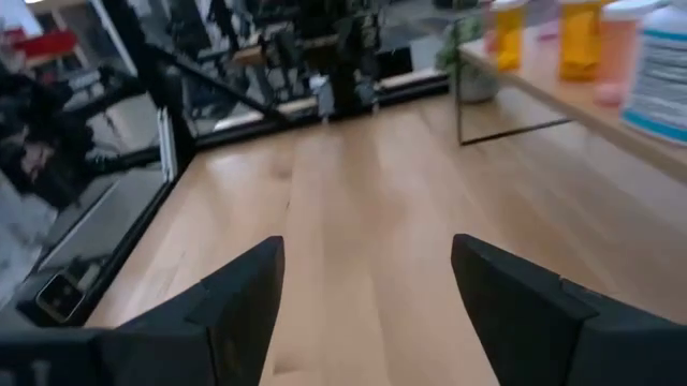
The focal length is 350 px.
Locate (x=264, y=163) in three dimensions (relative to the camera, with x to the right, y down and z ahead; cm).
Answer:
(-13.9, -5.4, 64.1)

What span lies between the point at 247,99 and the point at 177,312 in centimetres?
69.4

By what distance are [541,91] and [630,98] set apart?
0.090 m

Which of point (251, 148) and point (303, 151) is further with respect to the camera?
point (251, 148)

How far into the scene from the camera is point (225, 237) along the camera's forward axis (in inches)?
18.59

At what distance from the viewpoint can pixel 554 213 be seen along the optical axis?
1.206ft

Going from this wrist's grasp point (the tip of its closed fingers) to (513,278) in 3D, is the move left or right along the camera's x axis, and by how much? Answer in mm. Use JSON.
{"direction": "right", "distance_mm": 28}

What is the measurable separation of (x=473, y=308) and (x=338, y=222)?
35.0cm

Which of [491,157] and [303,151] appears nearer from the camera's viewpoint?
[491,157]

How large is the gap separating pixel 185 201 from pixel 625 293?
585 millimetres

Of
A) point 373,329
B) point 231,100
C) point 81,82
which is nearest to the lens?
point 373,329

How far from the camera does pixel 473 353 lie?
0.264 metres

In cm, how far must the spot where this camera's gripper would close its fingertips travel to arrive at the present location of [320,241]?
31.5

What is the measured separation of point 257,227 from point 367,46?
0.319m

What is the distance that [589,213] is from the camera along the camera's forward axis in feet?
1.167

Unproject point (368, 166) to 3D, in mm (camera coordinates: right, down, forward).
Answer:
(43, -41, 545)

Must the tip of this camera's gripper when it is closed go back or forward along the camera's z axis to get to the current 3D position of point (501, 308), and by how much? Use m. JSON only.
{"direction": "back", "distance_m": 0.027}

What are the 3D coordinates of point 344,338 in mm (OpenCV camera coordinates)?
(3, 125, 302)

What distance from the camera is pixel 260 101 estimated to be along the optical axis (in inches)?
28.17

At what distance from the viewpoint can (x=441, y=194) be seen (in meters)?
0.441

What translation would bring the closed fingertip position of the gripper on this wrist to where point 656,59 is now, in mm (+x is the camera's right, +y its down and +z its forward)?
(152, -87, 70)

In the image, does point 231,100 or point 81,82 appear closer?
point 231,100

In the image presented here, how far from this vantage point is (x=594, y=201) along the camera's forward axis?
36.9cm

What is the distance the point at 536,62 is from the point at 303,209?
320 millimetres

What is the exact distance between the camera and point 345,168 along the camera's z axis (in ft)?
1.824

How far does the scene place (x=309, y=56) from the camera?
21.57 inches

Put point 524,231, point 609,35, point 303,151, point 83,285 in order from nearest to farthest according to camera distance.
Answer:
1. point 609,35
2. point 524,231
3. point 83,285
4. point 303,151
